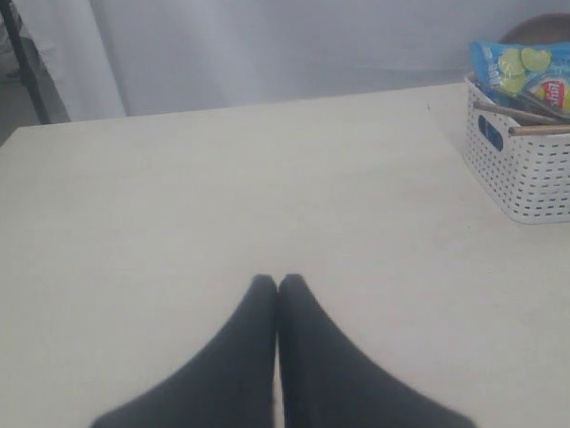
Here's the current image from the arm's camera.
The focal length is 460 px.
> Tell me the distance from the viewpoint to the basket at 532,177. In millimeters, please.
378 millimeters.
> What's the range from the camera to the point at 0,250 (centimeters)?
45.0 centimeters.
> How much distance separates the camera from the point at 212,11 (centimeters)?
71.9 centimeters.
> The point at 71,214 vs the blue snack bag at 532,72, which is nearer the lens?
The blue snack bag at 532,72.
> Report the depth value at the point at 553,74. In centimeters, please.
39.5 centimeters.
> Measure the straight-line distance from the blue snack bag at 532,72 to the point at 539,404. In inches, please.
10.7 inches.
